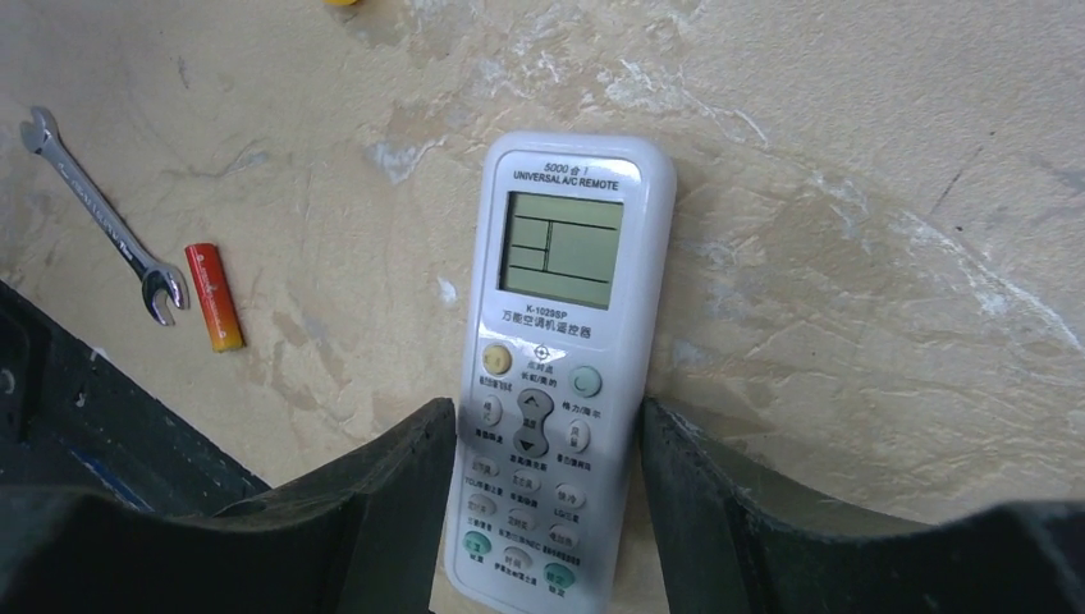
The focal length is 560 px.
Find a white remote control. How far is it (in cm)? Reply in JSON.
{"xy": [577, 188], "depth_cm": 13.4}
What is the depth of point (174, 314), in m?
0.237
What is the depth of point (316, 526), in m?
0.064
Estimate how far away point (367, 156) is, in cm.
18.5
